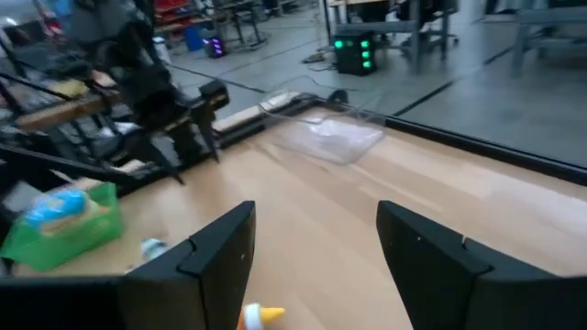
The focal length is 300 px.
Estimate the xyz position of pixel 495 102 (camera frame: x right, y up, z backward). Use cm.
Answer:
(164.6, 48.7, -239.1)

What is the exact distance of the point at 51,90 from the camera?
5.290 ft

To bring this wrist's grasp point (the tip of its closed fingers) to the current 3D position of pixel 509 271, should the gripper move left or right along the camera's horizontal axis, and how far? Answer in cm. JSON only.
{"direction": "right", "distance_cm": 3.2}

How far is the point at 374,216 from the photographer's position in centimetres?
42.0

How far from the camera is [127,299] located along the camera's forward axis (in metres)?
0.038

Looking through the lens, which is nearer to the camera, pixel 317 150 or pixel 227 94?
pixel 227 94

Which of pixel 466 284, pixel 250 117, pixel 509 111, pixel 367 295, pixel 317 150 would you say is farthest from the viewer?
pixel 509 111

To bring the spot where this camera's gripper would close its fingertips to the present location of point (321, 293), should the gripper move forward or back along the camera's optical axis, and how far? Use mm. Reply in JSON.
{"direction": "forward", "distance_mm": 226}

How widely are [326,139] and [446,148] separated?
224 millimetres

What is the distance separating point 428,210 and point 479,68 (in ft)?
10.839

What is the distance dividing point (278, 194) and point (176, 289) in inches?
18.04

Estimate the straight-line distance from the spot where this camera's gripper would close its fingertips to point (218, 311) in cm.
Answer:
5.1

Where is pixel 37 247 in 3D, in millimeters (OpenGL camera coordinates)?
(-376, -125, -436)

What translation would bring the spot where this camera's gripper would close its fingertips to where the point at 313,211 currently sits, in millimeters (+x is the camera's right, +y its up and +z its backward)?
(22, -56, -348)

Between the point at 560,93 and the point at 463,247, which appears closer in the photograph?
the point at 463,247

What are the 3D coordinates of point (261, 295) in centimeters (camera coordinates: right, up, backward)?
(-3.6, -15.7, -35.0)

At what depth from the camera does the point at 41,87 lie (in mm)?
1633

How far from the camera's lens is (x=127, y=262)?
1.447ft

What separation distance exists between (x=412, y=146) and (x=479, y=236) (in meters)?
0.228

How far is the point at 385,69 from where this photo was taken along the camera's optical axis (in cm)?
357.7

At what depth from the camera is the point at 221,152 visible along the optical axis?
68.6 centimetres

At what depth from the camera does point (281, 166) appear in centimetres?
58.5

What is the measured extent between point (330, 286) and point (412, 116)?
7.837ft

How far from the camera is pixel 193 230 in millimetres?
474

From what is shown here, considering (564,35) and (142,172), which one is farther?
(564,35)

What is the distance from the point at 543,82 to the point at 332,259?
3083 millimetres

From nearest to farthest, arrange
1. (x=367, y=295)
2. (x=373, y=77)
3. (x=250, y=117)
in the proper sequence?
(x=367, y=295) → (x=250, y=117) → (x=373, y=77)
